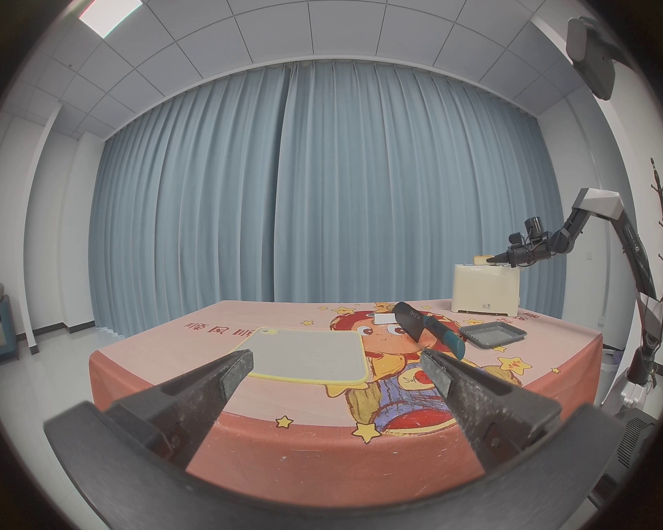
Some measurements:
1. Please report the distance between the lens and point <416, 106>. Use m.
1.182 metres.
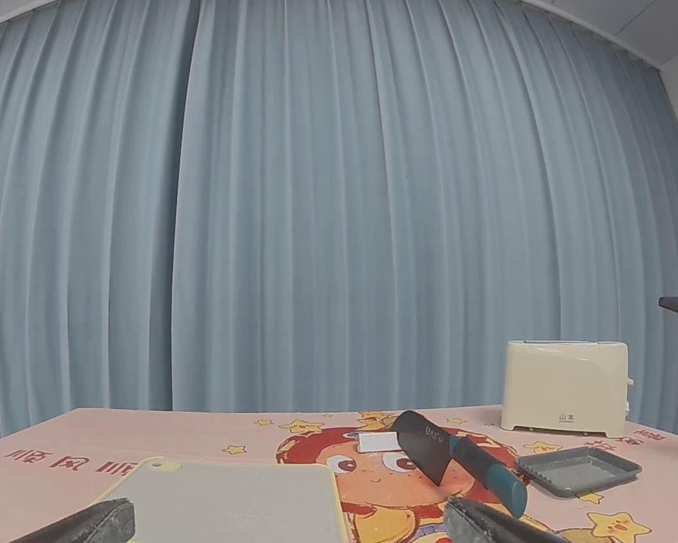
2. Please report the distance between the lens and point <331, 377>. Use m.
1.183 metres.
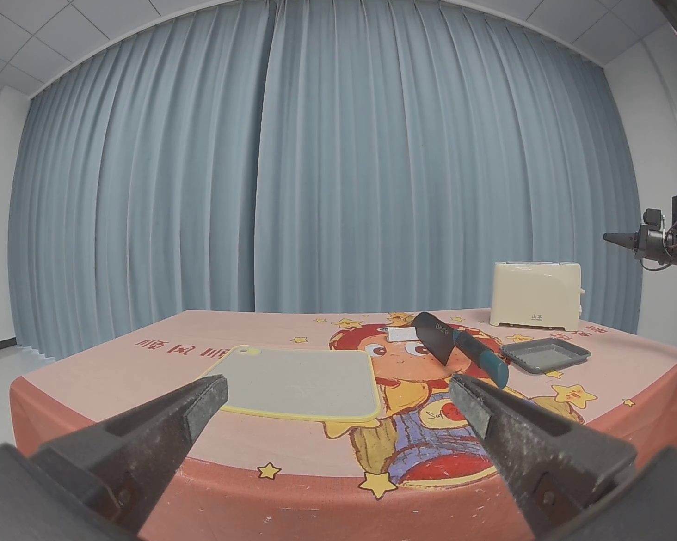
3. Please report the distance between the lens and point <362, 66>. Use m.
1.154 metres.
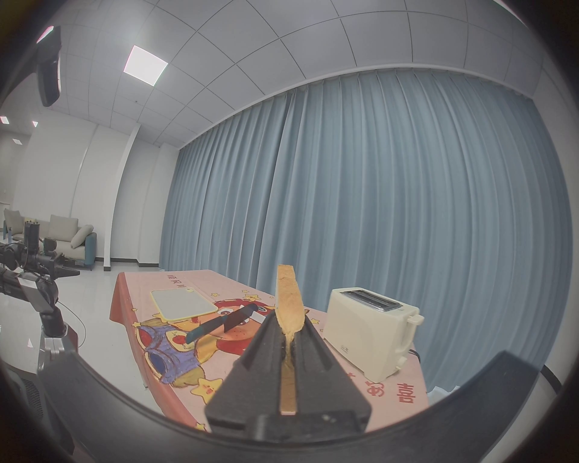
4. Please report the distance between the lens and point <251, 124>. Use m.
1.817 metres.
